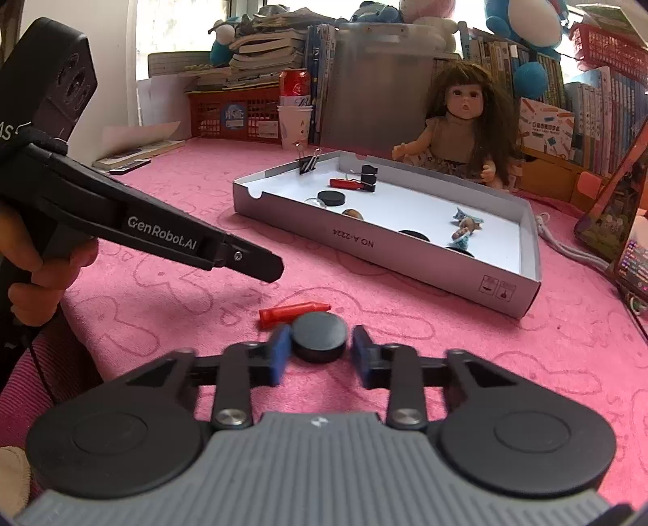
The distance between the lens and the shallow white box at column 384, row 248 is 24cm.
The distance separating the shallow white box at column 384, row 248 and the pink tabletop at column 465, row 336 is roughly 9cm.
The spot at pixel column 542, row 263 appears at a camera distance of 27cm.
